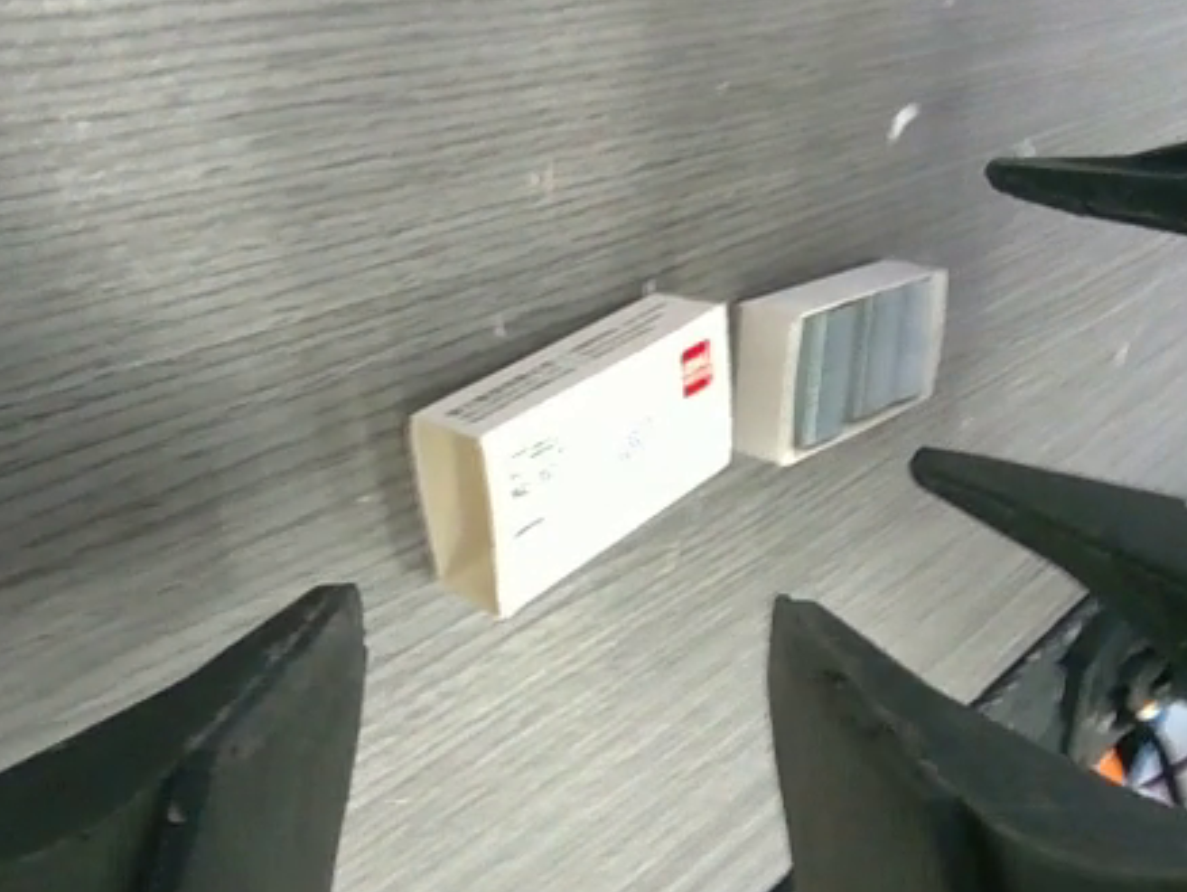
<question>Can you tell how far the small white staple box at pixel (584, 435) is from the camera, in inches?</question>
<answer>7</answer>
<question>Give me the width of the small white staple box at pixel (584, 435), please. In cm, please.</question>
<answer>3</answer>
